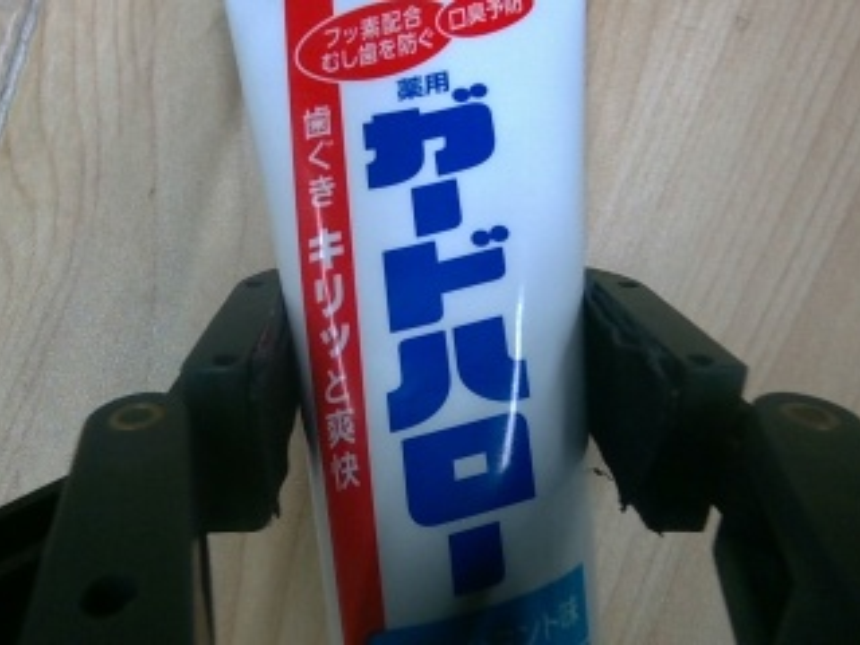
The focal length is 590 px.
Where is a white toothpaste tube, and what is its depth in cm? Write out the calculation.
Location: (442, 334)
Opposite edges: (294, 323), (579, 320)
Size in the image = sqrt((579 - 294)^2 + (323 - 320)^2) = 285 px
True size ≈ 4.1 cm
Distance from the camera = focal length * true size / size in the image = 590 * 4.1 / 285 = 8.5 cm
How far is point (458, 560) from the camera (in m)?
0.08
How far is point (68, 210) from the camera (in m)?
0.11
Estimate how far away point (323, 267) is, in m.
0.08
